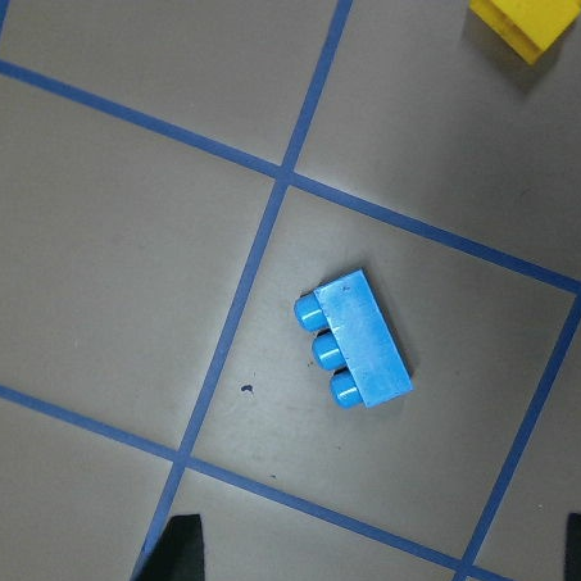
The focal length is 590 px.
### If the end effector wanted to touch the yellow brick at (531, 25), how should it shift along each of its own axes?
112 mm to the right, 220 mm up, 264 mm forward

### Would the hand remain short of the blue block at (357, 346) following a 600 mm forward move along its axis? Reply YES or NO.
NO

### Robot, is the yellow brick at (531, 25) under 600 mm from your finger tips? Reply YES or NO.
YES

